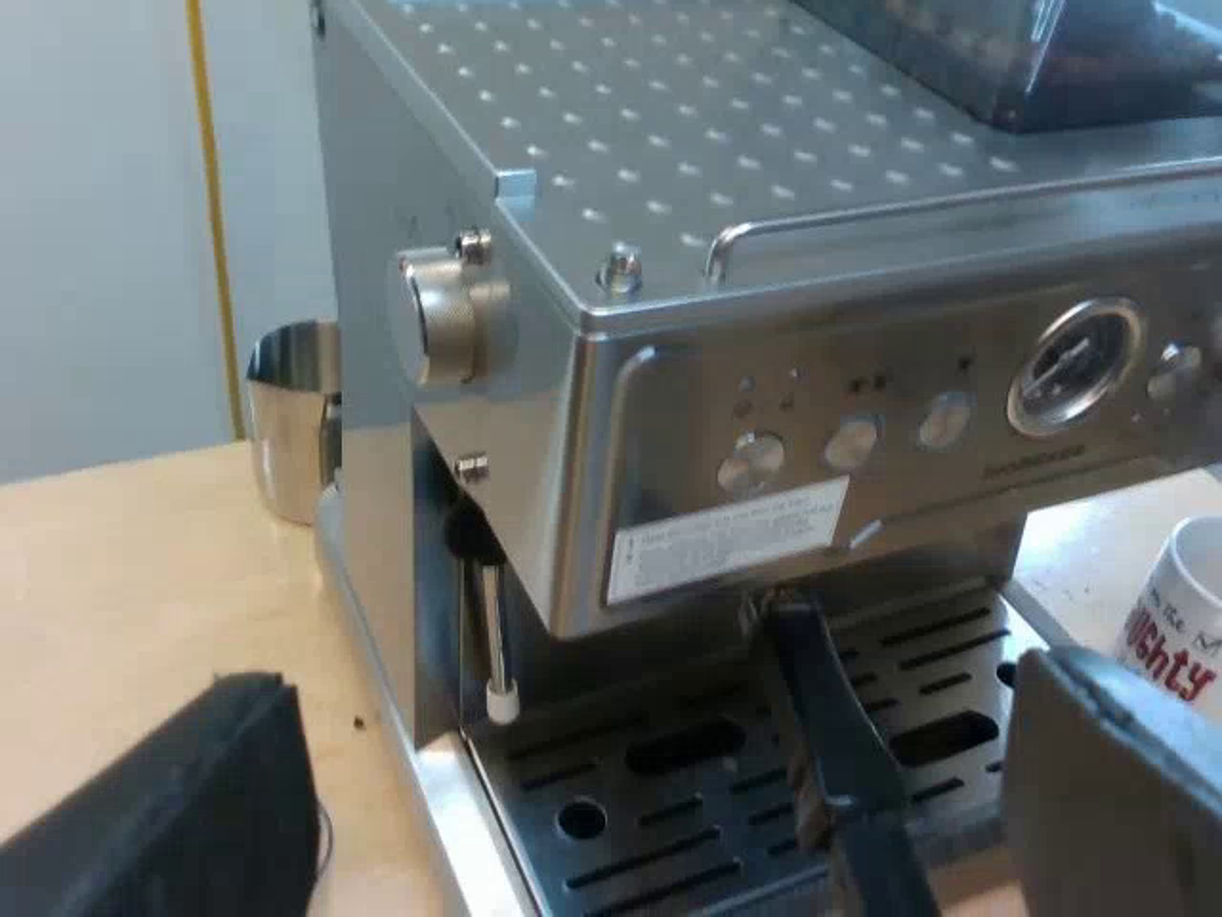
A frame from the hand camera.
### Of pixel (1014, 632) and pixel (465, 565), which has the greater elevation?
Pixel (465, 565).

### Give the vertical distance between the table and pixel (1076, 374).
About 10.8 inches.

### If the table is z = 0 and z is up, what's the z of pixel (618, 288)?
About 12.4 inches.

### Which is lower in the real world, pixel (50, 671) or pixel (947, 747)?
Pixel (50, 671).

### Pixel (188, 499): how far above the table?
About 0.0 inches.

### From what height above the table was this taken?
About 17.0 inches.

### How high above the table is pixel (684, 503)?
About 10.2 inches.

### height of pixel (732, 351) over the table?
About 11.9 inches.

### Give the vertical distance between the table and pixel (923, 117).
About 12.5 inches.

